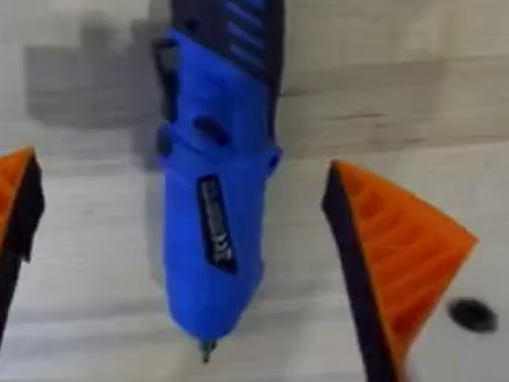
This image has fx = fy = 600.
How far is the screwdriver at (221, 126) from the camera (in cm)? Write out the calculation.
Real size ≈ 4.9 cm
Opposite edges: (162, 125), (273, 128)
Size in pixels = √((273 − 162)² + (128 − 125)²) = 111 px
Depth = focal length × real size / size in pixels = 600 × 4.9 / 111 = 26.5 cm
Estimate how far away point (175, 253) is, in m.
0.28
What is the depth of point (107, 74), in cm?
28.1
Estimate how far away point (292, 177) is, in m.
0.31
